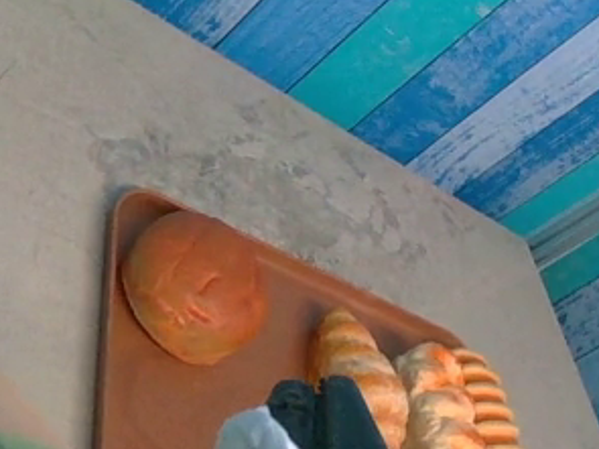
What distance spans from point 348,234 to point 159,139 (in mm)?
203

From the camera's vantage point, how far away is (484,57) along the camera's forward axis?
80.0cm

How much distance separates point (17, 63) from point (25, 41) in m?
0.024

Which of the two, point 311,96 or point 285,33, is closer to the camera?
point 285,33

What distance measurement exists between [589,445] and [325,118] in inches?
16.90

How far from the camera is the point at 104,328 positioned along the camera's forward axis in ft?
1.451

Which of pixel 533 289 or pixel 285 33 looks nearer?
pixel 285 33

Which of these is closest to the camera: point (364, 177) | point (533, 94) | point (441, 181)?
point (364, 177)

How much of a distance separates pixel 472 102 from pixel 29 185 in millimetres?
526

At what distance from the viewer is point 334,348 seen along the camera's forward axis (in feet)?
1.797

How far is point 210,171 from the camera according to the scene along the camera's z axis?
601mm

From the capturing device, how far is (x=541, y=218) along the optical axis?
3.373ft

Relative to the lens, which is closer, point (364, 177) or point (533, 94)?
point (364, 177)

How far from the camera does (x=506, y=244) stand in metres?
0.963

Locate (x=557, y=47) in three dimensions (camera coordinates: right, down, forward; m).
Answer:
(0.267, -0.183, 0.804)

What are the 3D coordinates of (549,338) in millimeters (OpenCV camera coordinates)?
(281, 126, 903)

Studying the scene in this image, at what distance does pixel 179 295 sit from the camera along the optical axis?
44.8 centimetres

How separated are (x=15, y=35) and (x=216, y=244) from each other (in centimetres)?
20.3

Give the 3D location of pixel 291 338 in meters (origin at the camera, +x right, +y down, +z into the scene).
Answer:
(-0.005, 0.077, 0.559)

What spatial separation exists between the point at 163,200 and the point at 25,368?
0.160m

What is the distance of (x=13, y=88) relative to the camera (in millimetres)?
494

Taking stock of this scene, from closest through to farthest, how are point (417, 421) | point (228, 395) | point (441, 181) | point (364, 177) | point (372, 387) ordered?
point (228, 395) → point (372, 387) → point (417, 421) → point (364, 177) → point (441, 181)

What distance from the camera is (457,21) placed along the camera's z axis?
0.756 metres
